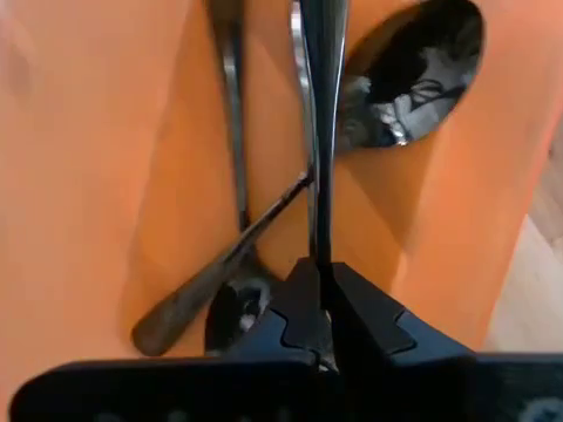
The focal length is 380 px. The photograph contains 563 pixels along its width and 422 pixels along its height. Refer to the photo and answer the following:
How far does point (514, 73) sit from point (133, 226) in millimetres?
161

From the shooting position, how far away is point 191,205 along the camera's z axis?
0.520 ft

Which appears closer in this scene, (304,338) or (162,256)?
(304,338)

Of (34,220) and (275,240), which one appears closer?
(275,240)

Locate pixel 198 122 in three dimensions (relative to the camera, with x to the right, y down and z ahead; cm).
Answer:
(-3.3, -3.6, 15.5)

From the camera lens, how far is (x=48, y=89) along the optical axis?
0.167 meters

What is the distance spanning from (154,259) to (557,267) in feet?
0.520

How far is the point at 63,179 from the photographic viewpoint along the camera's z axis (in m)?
0.169

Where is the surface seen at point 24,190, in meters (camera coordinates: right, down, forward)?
(-0.115, -0.009, 0.173)

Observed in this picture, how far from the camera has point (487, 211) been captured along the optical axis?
138mm

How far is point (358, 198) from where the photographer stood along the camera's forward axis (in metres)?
0.146

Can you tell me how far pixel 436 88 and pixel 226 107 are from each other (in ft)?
0.259

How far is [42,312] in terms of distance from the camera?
0.176 m

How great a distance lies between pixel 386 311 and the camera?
0.074 m

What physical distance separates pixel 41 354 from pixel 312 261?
150 mm

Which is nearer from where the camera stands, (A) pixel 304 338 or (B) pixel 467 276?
(A) pixel 304 338

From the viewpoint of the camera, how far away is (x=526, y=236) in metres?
0.136
